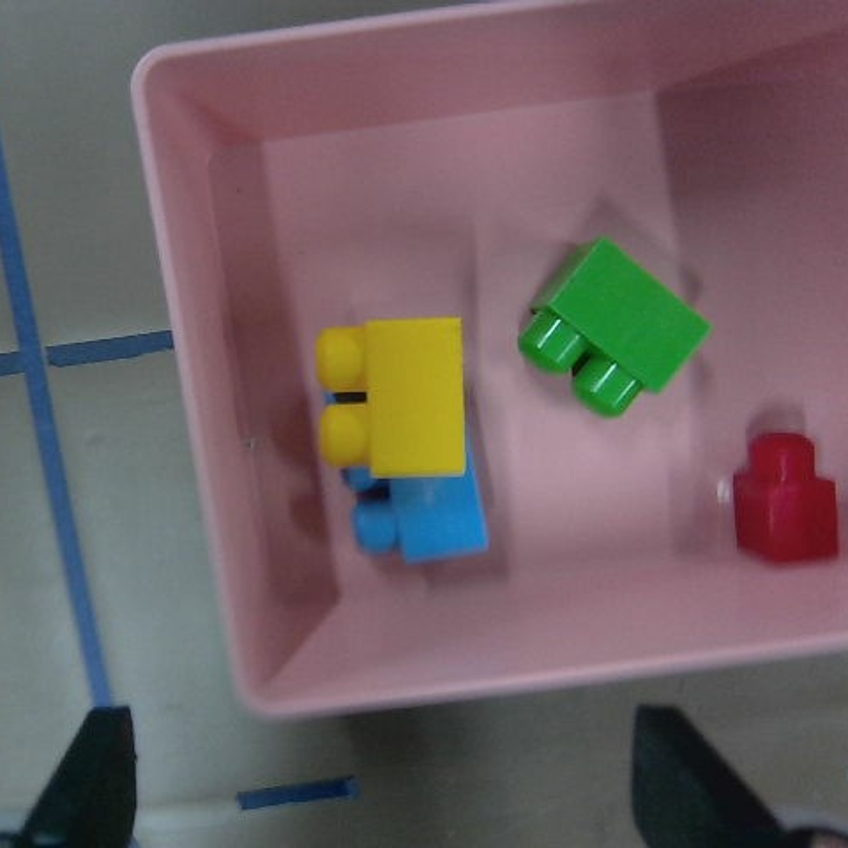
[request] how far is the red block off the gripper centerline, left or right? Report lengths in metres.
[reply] right 0.192 metres
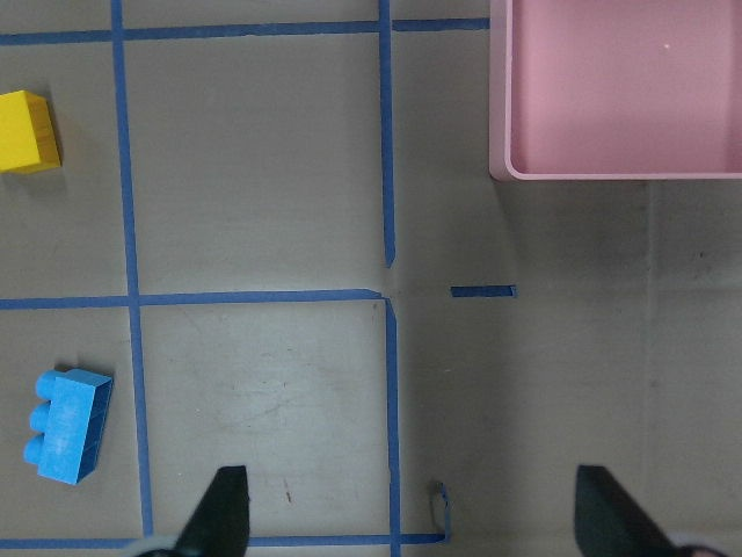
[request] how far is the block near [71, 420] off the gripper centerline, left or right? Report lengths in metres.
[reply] left 0.286 metres
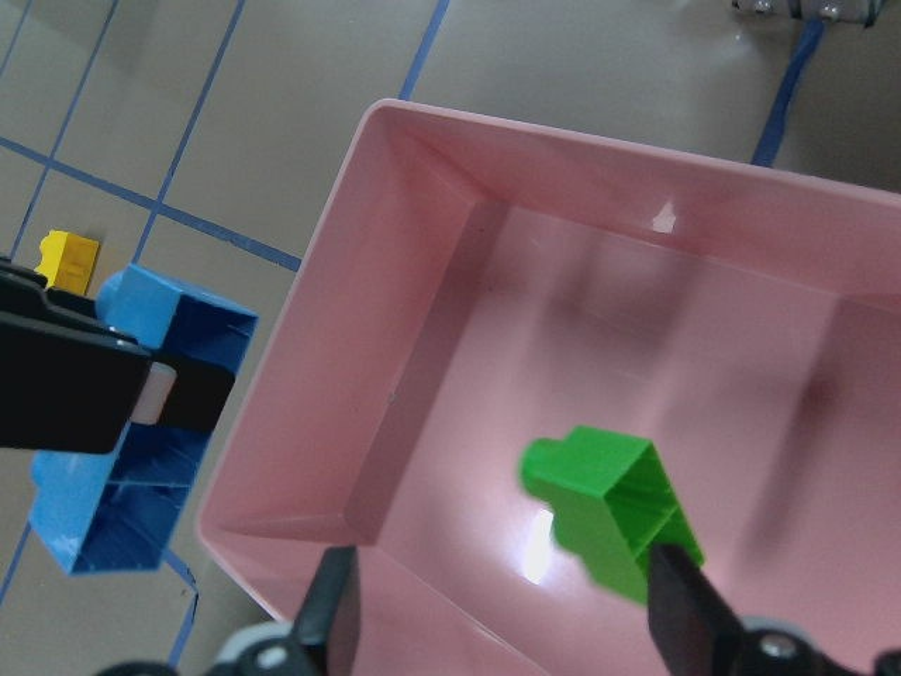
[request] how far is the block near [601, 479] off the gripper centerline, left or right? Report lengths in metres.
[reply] right 0.038 metres
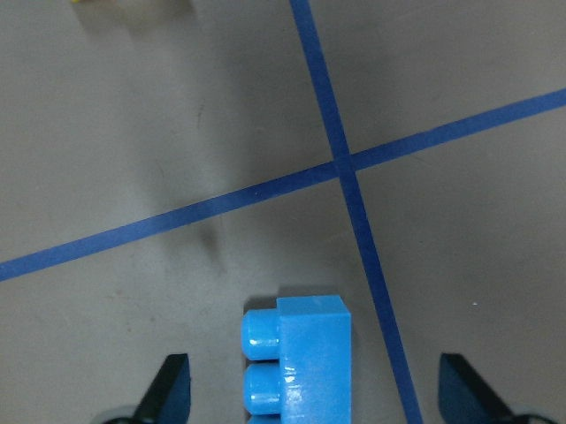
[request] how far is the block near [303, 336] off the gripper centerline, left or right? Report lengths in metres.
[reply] left 0.003 metres
